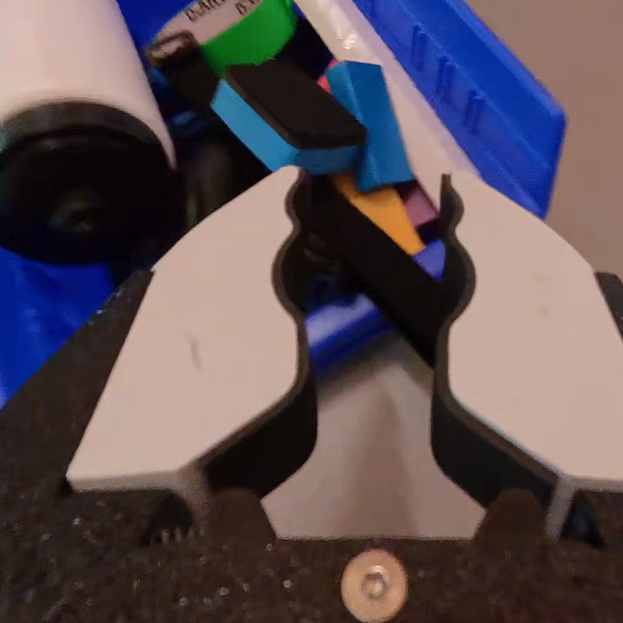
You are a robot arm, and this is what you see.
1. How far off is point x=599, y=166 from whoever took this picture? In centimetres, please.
27.8 centimeters or so.
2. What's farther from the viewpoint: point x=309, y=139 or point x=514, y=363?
Point x=309, y=139 is the farther one.
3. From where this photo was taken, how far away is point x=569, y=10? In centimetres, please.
31.2 centimeters.
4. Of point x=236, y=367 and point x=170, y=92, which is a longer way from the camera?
Point x=170, y=92 lies farther out.
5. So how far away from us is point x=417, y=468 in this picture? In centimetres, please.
Roughly 25.0 centimeters.
